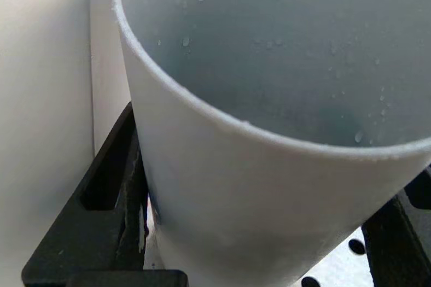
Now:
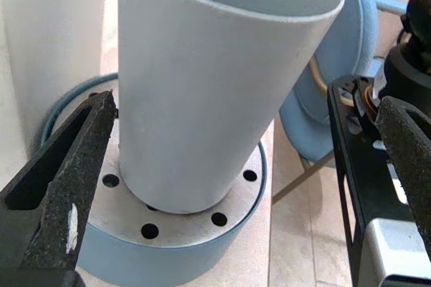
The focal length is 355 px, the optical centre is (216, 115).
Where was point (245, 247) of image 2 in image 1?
out of view
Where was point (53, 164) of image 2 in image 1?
on the gripper
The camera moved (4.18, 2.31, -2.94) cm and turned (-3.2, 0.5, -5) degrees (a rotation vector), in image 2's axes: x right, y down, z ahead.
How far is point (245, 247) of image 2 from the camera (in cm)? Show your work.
Match in image 1: out of view, so can't triangulate
Depth by eye ≈ 23.5 cm
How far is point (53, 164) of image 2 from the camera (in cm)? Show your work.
Match in image 1: it moves with the camera, so can't triangulate
Depth by eye ≈ 9.7 cm
